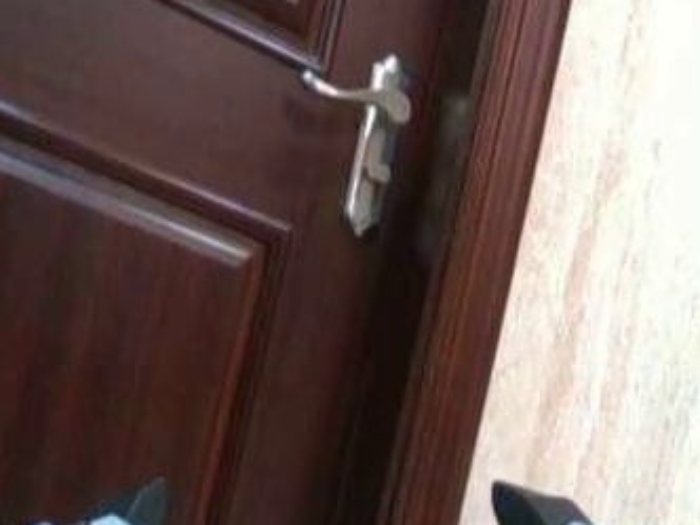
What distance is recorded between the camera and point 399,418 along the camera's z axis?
0.655 m

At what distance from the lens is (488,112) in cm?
65.7

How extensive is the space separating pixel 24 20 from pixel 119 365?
0.254 meters

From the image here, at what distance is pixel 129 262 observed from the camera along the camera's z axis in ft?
2.128

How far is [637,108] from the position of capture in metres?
0.730

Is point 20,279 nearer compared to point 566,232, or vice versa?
point 20,279

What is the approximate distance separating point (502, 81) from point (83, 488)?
0.490 meters

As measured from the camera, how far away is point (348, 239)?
0.721 metres

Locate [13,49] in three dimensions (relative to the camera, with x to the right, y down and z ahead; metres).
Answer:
(-0.306, -0.145, 0.608)

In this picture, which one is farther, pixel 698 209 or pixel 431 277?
pixel 698 209

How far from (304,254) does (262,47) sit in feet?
0.527

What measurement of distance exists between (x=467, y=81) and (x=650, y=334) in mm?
276

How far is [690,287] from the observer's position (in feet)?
2.475

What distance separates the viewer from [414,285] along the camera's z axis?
0.682 meters

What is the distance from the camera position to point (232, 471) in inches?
27.12

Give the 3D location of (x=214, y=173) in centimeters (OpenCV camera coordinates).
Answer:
(-13.5, -6.5, 67.4)

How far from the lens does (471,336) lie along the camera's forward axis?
64.7cm

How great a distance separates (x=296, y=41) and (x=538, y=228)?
0.912ft

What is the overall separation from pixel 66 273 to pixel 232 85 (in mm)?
209

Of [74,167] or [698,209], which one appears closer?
[74,167]

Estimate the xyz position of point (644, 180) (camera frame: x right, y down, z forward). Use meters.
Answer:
(0.298, -0.063, 0.734)
